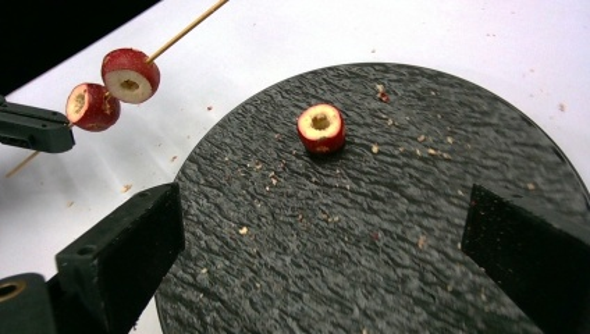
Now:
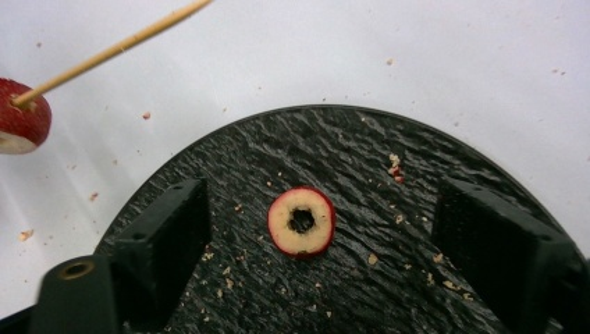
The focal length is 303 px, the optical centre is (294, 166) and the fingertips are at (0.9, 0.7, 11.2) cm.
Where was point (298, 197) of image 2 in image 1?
[317, 109]
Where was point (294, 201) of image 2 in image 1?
[314, 111]
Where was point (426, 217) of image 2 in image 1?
[410, 117]
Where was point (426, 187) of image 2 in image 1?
[406, 99]
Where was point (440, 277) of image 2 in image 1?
[425, 150]
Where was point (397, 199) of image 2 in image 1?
[386, 112]
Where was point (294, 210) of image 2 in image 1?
[314, 118]
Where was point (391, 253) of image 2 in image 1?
[388, 143]
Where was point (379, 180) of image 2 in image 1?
[372, 103]
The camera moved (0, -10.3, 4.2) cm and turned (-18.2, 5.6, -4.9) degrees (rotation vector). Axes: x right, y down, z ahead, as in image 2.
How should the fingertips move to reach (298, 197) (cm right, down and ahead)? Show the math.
Same point in image 1: (317, 109)
Lens distortion: small
With the camera's turn undone = (317, 109) rotated by (18.2, -5.6, 4.9) degrees = (298, 1)
Parallax in y = 1 - 197 = -196 px
Pixels from centre = 1 - 166 = -165 px
Depth = (focal length * move down - pixels from centre * move ahead) / parallax = (303 * (-10.3) - (-165) * 4.2) / (-196) = (-3120.9 - (-693)) / (-196) = -2427.9 / (-196) = 12.4 cm
Right of the camera = (x - centre x) * depth / focal length = (298 - 294) * 12.4 / 303 = 0.2 cm
Down from the camera = (y - centre y) * depth / focal length = (197 - 166) * 12.4 / 303 = 1.3 cm
From the fingertips = (right, down, depth) - fingertips = (0.2, 1.3, 12.4) - (0.9, 0.7, 11.2) = (-0.7, 0.6, 1.2) cm
Between the fingers? maybe
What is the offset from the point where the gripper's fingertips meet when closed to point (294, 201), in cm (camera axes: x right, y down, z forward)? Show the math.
Same point in image 1: (314, 111)
Lens distortion: small
With the camera's turn undone = (314, 111) rotated by (18.2, -5.6, 4.9) degrees = (294, 3)
Parallax in y = 3 - 201 = -198 px
Pixels from centre = 3 - 166 = -163 px
Depth = (focal length * move down - pixels from centre * move ahead) / parallax = (303 * (-10.3) - (-163) * 4.2) / (-198) = (-3120.9 - (-684.6)) / (-198) = -2436.3 / (-198) = 12.3 cm
Right of the camera = (x - centre x) * depth / focal length = (294 - 294) * 12.3 / 303 = 0.0 cm
Down from the camera = (y - centre y) * depth / focal length = (201 - 166) * 12.3 / 303 = 1.4 cm
From the fingertips = (right, down, depth) - fingertips = (0.0, 1.4, 12.3) - (0.9, 0.7, 11.2) = (-0.9, 0.7, 1.1) cm
Between the fingers? maybe
